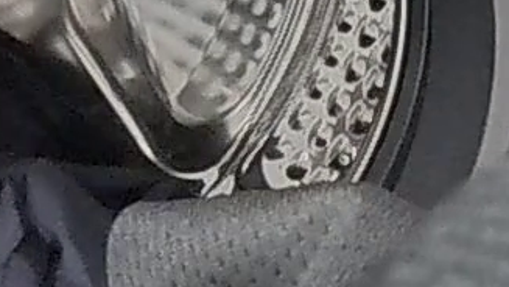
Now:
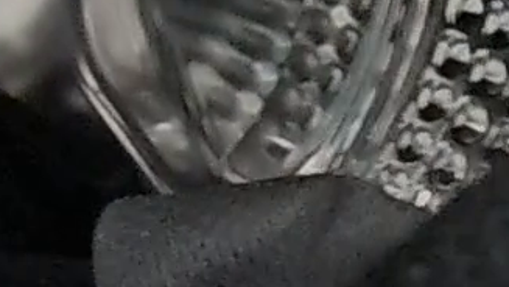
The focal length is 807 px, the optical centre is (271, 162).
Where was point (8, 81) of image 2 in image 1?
[12, 30]
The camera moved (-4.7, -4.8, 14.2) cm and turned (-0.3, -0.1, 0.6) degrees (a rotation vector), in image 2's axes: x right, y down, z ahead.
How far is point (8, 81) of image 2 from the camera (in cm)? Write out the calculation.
Match in image 1: (12, 30)
Lens distortion: too large to triangulate
Depth ≈ 34.4 cm
